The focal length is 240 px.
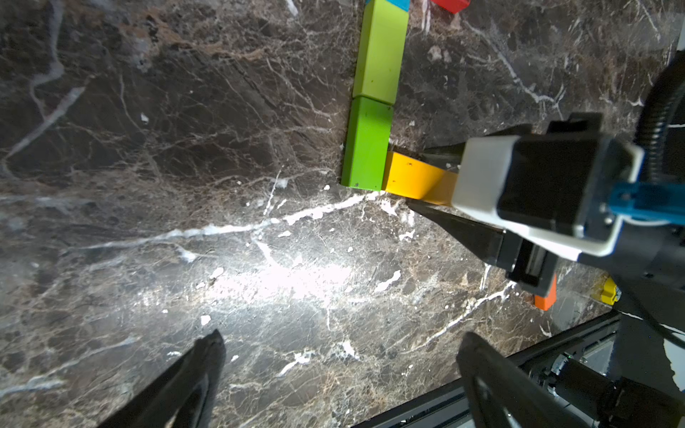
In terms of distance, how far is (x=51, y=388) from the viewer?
0.130 meters

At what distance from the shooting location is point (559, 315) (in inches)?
16.04

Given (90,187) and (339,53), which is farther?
(339,53)

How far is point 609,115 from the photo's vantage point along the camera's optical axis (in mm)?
374

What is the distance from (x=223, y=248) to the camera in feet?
0.514

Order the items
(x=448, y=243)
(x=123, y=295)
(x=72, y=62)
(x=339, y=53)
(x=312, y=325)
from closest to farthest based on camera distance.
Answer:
(x=72, y=62), (x=123, y=295), (x=339, y=53), (x=312, y=325), (x=448, y=243)

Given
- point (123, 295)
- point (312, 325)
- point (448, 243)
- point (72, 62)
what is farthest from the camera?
point (448, 243)

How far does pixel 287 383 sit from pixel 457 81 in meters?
0.289

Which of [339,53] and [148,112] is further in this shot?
[339,53]

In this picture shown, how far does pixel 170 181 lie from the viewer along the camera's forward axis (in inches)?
5.45

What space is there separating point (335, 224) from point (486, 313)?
252 millimetres

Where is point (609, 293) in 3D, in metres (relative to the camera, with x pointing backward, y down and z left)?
(-0.471, 0.158, -0.537)

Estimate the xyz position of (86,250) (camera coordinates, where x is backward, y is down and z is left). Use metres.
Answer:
(-0.127, 0.021, 0.132)

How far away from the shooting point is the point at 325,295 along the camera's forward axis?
7.73 inches

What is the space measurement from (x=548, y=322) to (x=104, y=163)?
0.577 meters

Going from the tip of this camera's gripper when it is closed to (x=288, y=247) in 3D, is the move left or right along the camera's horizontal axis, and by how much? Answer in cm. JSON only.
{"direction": "left", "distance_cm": 3.6}

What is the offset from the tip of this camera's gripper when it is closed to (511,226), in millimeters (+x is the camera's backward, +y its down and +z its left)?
(-17, -42, -81)

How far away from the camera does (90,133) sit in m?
0.121

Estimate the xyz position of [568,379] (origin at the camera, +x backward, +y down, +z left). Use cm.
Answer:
(-39.0, 26.2, -37.7)

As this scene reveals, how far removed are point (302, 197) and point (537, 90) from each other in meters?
0.305

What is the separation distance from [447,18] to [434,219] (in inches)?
6.45

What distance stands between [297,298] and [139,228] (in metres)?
0.110

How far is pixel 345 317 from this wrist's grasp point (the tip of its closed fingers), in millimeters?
120

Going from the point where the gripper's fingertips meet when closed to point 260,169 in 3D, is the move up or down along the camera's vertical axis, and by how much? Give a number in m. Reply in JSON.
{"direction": "up", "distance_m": 0.074}

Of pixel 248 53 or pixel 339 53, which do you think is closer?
pixel 248 53

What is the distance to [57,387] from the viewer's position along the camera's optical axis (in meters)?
0.131

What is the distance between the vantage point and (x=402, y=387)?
25.8 cm
